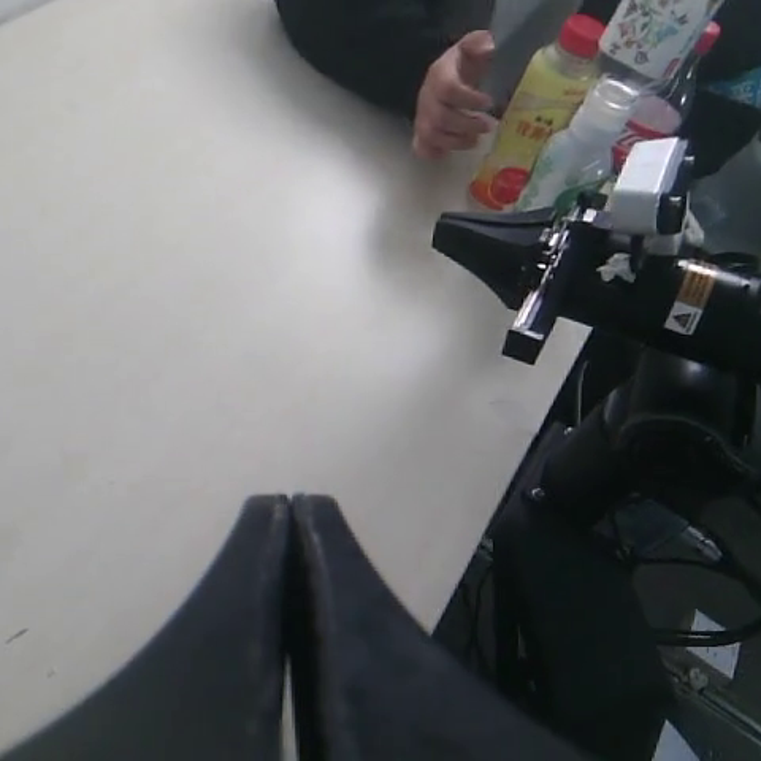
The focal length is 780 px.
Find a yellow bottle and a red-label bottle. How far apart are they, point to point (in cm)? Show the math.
Yellow bottle: pixel (536, 113), depth ≈ 72.4 cm
Red-label bottle: pixel (644, 119), depth ≈ 67.6 cm
Gap in the image plane ≈ 7.9 cm
Depth gap = 72.4 - 67.6 = 4.8 cm
Total distance = sqrt(gap in the image plane^2 + depth gap^2) = sqrt(7.9^2 + 4.8^2) = 9.2 cm
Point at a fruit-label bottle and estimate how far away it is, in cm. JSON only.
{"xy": [653, 27], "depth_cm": 62.9}
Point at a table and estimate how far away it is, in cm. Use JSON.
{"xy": [102, 286], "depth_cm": 66.2}
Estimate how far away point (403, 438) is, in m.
0.625
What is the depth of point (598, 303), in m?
0.484
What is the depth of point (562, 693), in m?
0.512
